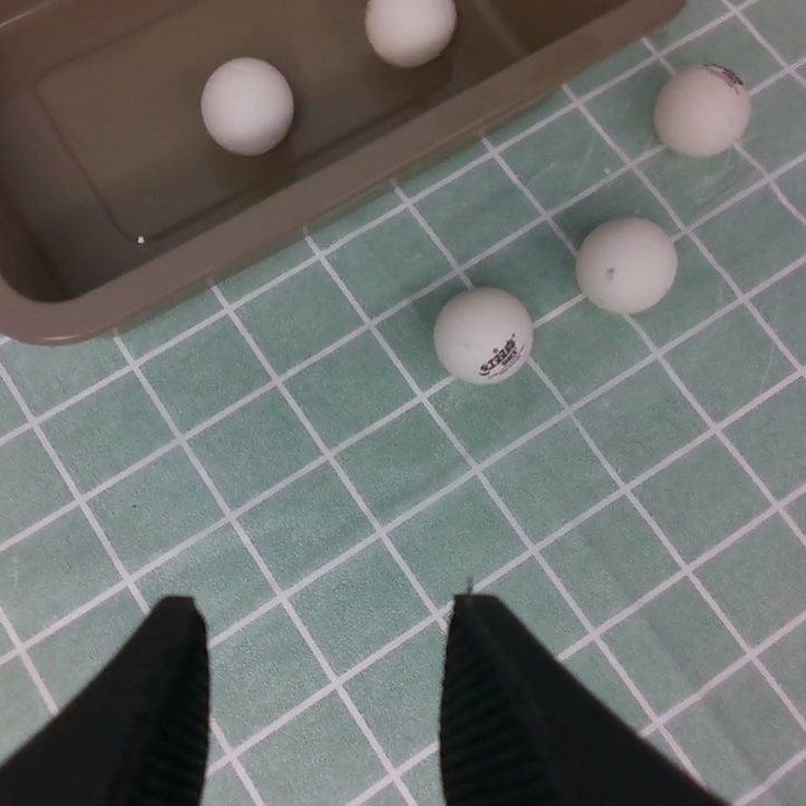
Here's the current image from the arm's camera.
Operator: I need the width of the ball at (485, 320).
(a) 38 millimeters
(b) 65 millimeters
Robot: (a)
